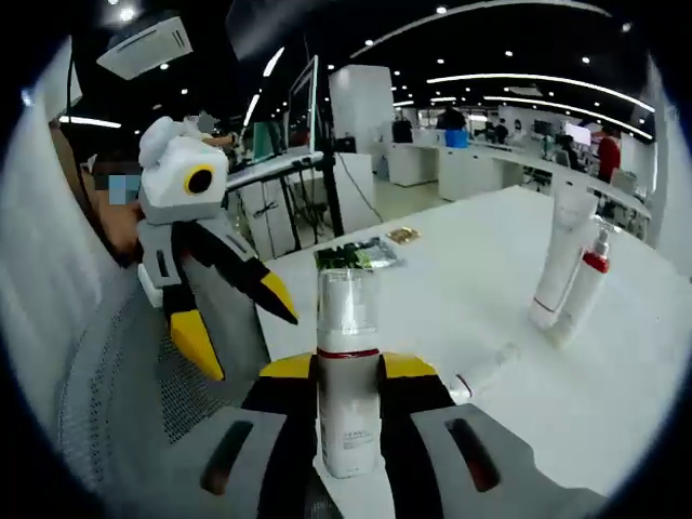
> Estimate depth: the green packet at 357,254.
The green packet at 357,254 sits about 448 millimetres away.
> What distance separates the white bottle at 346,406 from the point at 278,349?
Looks like 202 millimetres.
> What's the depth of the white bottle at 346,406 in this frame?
92 millimetres.
